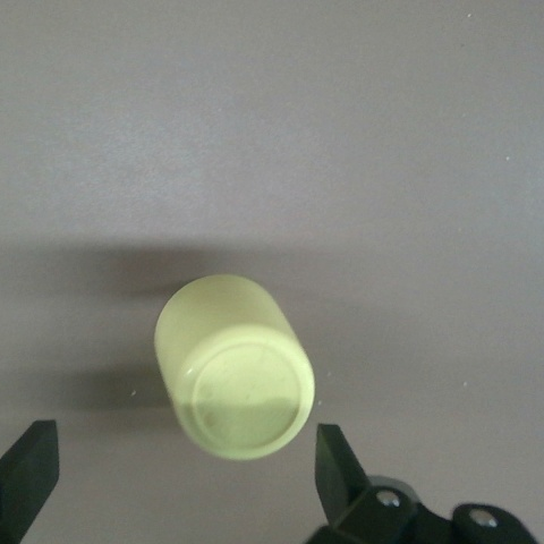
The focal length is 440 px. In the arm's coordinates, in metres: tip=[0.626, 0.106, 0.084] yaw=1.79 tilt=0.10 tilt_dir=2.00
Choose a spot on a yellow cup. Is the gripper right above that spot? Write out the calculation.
Yellow cup: pixel (236, 370)
Where the gripper would land: (190, 424)
Error right in the image ~ 0.018 m
Error up in the image ~ 0.022 m
Image right, in the arm's axes = (cos(yaw), sin(yaw)) = (cos(1.79), sin(1.79)) = (-0.217, 0.976)
Image up, in the arm's axes = (-sin(yaw), cos(yaw)) = (-0.976, -0.217)
Move = error right * image right + error up * image up = 0.018 * (-0.217, 0.976) + 0.022 * (-0.976, -0.217) = (-0.025, 0.013) m
New position = tip + move = (0.626, 0.106) + (-0.025, 0.013) = (0.601, 0.119) m
Length of the move = sqrt((-0.025)**2 + 0.013**2) = 0.028 m
Lined up (within 0.02 m)? 0.028 >= 0.02, so no
